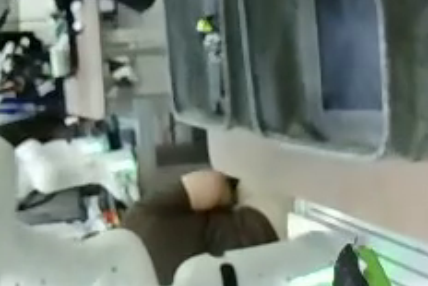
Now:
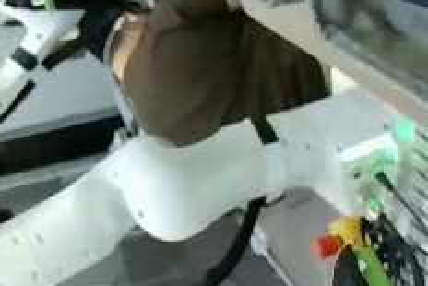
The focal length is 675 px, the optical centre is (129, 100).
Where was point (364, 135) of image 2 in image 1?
[310, 269]
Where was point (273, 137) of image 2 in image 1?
[230, 267]
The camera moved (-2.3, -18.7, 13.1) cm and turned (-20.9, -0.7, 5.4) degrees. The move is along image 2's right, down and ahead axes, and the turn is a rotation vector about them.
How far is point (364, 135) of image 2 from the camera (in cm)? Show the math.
Match in image 1: (310, 269)
Lens distortion: too large to triangulate
Depth ≈ 91.5 cm
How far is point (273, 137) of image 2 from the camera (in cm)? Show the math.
Match in image 1: (230, 267)
Lens distortion: too large to triangulate
Depth ≈ 91.4 cm
